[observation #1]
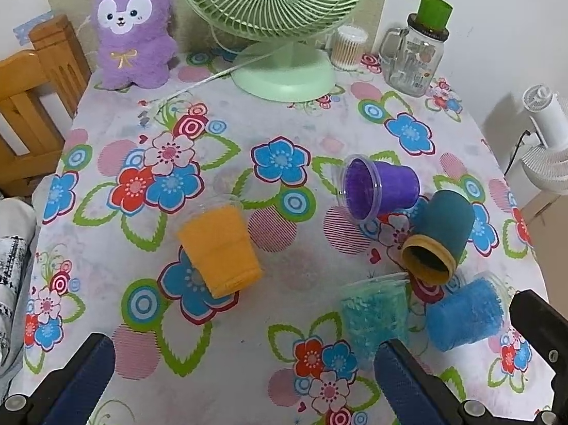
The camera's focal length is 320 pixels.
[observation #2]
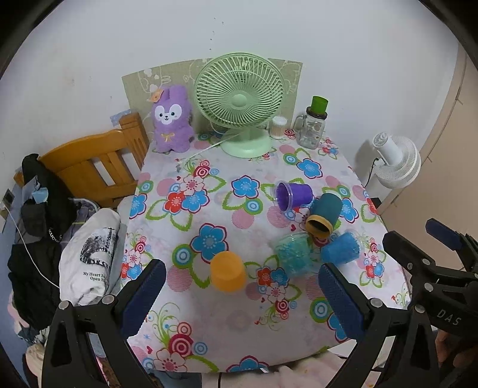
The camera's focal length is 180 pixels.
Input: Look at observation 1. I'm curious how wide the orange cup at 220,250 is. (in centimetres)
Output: Something like 6.1 centimeters.
